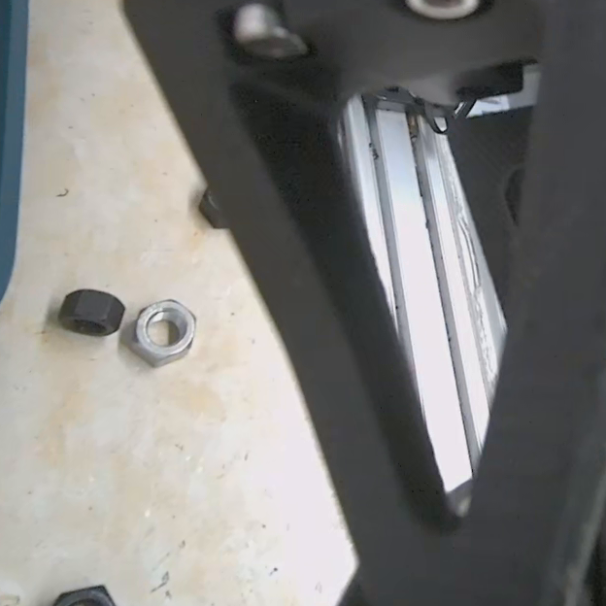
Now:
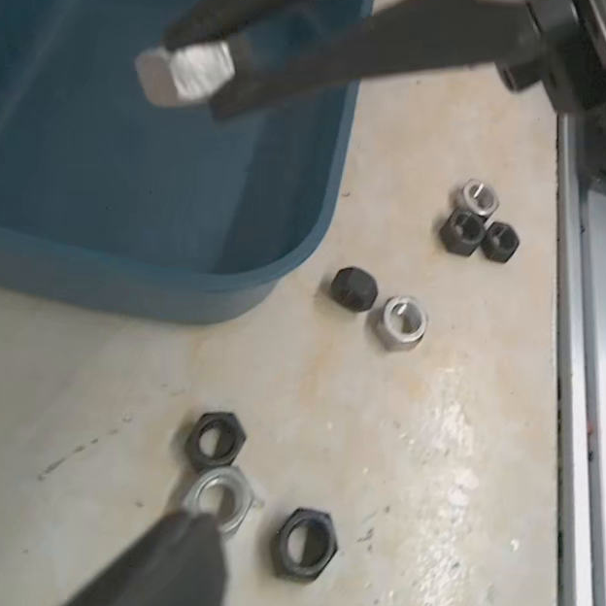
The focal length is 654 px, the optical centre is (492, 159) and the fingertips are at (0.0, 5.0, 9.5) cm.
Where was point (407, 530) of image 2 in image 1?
[211, 557]
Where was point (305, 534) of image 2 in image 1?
out of view
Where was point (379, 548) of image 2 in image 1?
[179, 589]
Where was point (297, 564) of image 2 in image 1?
out of view
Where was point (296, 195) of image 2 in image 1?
out of view
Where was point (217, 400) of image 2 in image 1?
out of view
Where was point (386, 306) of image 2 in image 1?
[138, 319]
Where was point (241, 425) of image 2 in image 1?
out of view
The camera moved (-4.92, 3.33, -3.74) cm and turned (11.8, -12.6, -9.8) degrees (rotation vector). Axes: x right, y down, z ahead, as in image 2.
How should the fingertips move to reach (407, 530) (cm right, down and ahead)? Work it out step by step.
In image 1: (211, 557)
Lens distortion: small
Corrected for the turn = (211, 557) rotated by (-11.8, 12.6, 9.8) degrees = (263, 675)
Disparity in y = 675 - 530 = 145 px
Pixels from centre = 675 - 159 = 516 px
Depth = (focal length * move down - pixels from centre * move ahead) / disparity = (654 * 3.33 - 516 * (-3.74)) / 145 = (2177.82 - (-1929.84)) / 145 = 4107.66 / 145 = 28.3 cm
Right of the camera: about -3.7 cm
Down from the camera: about 15.0 cm
Offset = (right, down, depth) - fingertips = (-3.7, 15.0, 28.3) - (0.0, 5.0, 9.5) = (-3.7, 10.0, 18.8) cm
If I closed now, would that point be between the fingertips? no
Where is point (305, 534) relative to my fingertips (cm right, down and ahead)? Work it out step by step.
In image 1: out of view, so can't triangulate
Estimated depth: about 26.9 cm
Right of the camera: about -7.7 cm
Down from the camera: about 14.4 cm
Offset = (right, down, depth) - fingertips = (-7.7, 14.4, 26.9) - (0.0, 5.0, 9.5) = (-7.7, 9.4, 17.4) cm
If I closed now, would that point be between the fingertips? no
